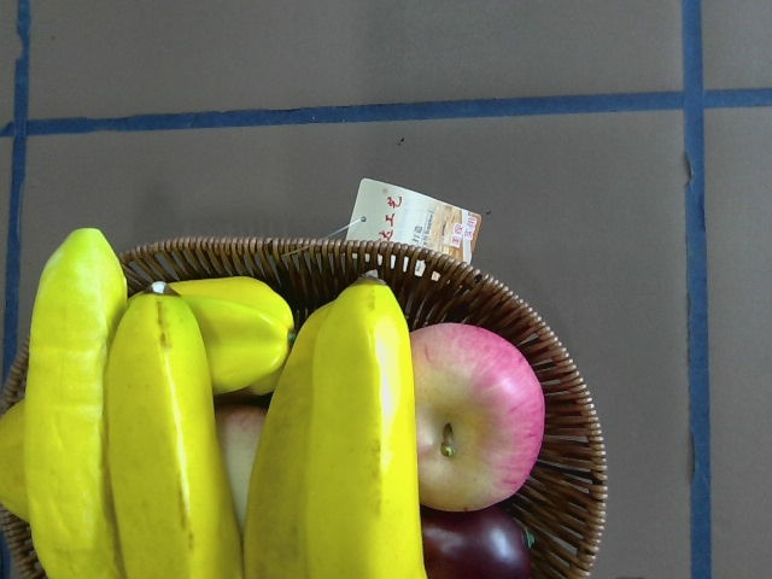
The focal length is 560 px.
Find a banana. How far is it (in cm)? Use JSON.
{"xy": [177, 530], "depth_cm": 21.1}
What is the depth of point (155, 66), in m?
0.343
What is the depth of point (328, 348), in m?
0.218
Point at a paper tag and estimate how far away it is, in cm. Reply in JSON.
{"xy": [403, 216], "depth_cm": 29.3}
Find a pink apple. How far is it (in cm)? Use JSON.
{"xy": [478, 391], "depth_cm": 22.7}
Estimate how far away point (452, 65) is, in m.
0.320
